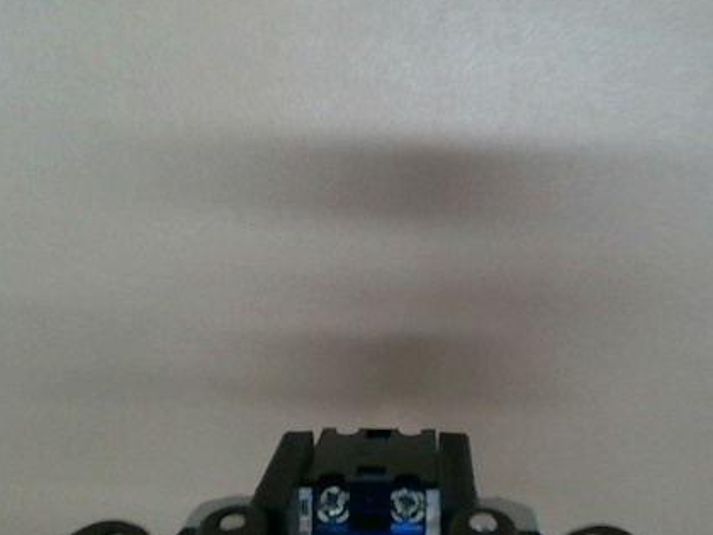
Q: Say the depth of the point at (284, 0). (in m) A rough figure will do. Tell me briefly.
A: Depth: 0.26 meters.
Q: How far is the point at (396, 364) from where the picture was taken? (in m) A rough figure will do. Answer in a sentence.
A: That's 0.28 meters.
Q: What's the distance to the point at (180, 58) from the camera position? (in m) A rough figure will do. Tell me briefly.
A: Close to 0.27 meters.
